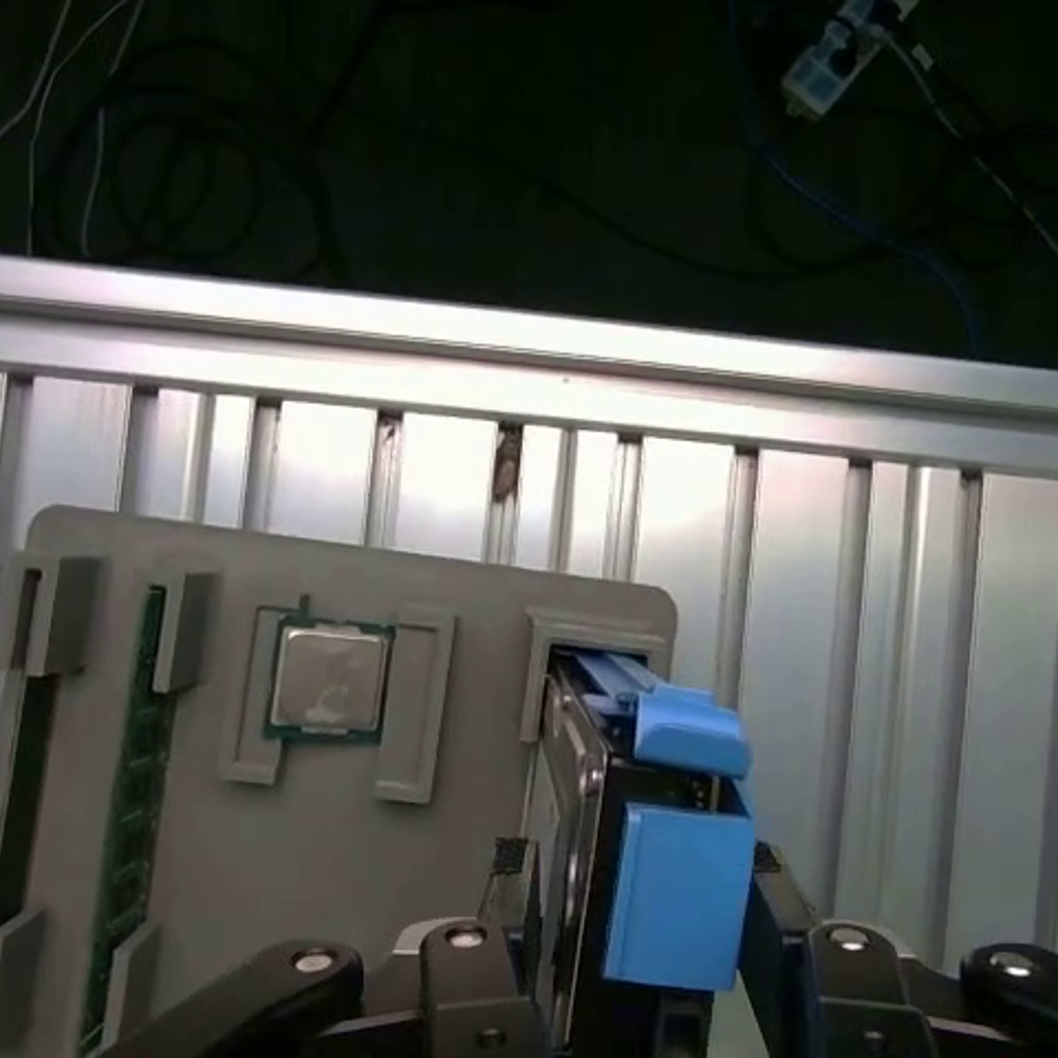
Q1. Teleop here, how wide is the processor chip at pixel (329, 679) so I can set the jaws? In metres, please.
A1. 0.032 m

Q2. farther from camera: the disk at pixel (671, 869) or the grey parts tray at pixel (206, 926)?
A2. the grey parts tray

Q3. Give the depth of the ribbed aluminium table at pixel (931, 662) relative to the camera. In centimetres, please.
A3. 29.8 cm

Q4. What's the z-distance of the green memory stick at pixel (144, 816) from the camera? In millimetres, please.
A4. 262 mm

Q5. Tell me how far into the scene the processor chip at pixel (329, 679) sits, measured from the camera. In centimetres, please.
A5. 26.8 cm

